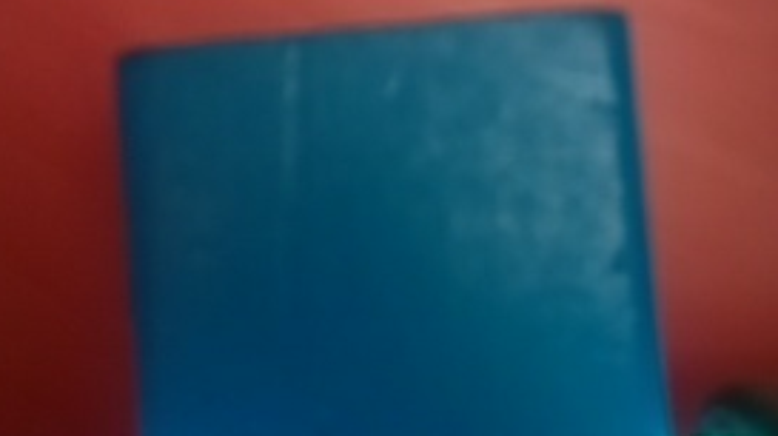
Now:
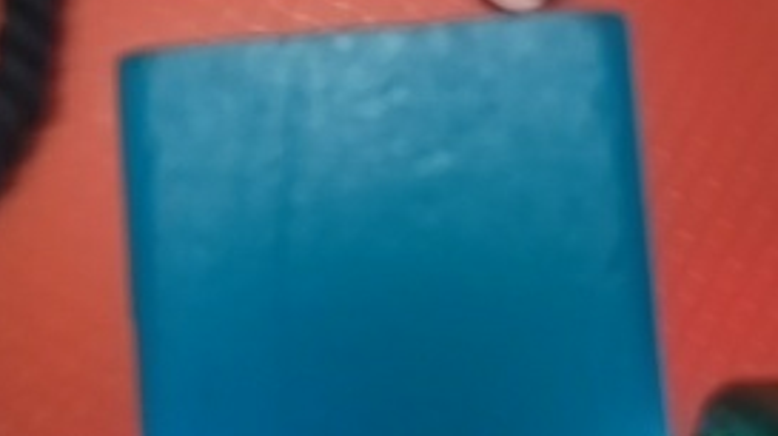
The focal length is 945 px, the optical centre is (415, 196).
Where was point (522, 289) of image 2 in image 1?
moved
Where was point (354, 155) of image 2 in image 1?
moved
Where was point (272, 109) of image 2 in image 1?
moved
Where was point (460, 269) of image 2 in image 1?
moved
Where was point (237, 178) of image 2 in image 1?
moved
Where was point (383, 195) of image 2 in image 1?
moved
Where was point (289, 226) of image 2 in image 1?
moved
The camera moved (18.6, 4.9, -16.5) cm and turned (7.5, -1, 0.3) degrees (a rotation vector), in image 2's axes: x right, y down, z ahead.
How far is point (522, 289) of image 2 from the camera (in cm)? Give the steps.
Same point in image 1: it moved, so can't triangulate
Depth by eye ~ 7.0 cm
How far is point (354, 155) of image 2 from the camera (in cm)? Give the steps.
Same point in image 1: it moved, so can't triangulate
Depth by eye ~ 7.1 cm
